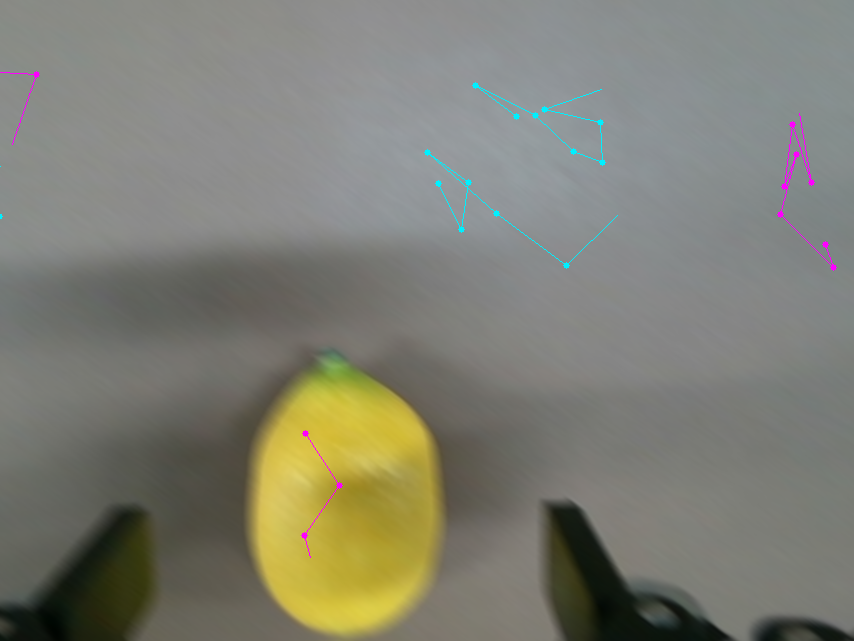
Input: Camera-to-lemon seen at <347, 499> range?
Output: 19.7 cm.
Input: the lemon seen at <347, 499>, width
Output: 6.0 cm.
